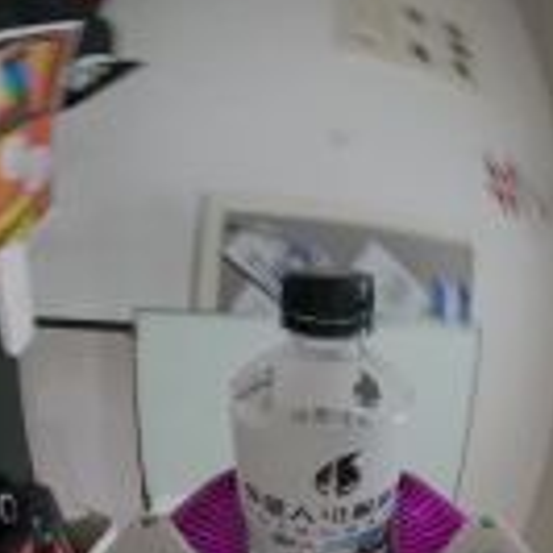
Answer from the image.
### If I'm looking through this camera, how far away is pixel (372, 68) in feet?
approx. 4.2 ft

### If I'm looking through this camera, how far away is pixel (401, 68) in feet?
approx. 4.3 ft

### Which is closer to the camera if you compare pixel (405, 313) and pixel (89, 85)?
pixel (89, 85)

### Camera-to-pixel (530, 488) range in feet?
approx. 4.4 ft

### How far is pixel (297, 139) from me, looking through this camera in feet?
approx. 4.0 ft

